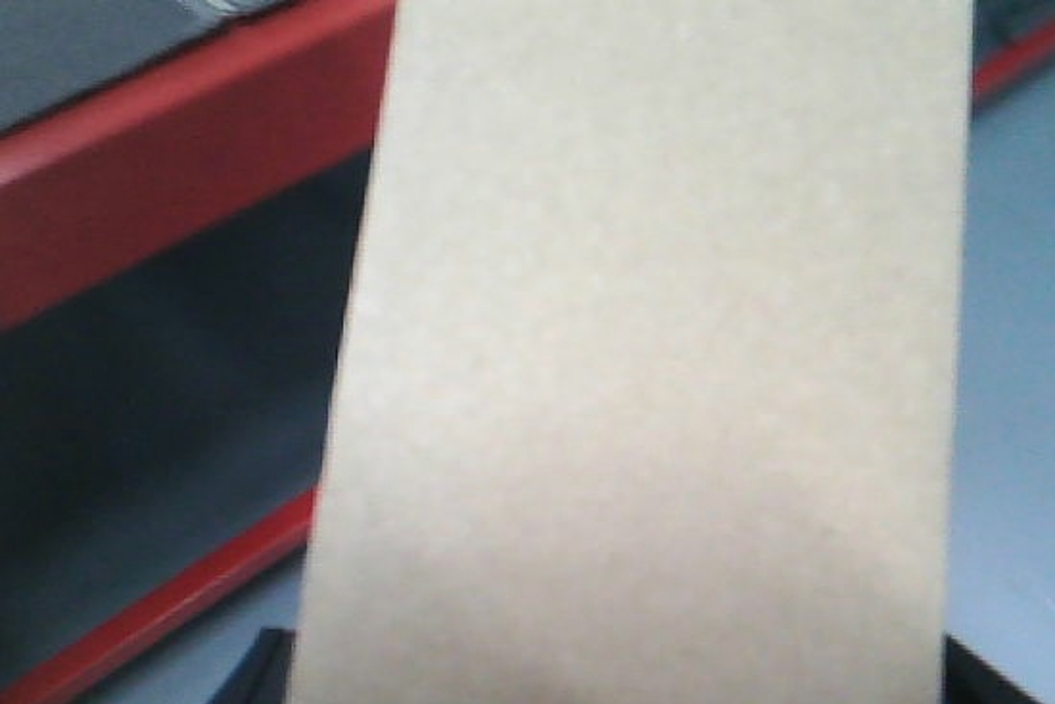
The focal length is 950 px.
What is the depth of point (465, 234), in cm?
9.0
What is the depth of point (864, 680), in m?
0.08
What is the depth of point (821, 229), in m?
0.09
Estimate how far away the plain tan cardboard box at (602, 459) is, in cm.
8.6
